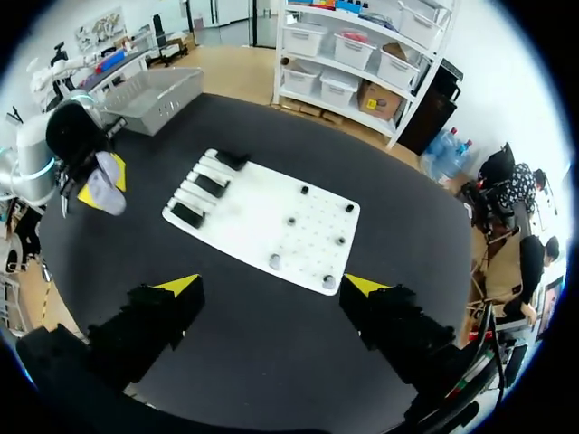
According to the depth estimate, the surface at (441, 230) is 30.1 cm from the camera.
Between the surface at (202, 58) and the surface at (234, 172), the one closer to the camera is the surface at (234, 172).
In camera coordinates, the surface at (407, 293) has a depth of 6.6 cm.
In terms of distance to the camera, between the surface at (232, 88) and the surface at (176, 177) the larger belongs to the surface at (232, 88).
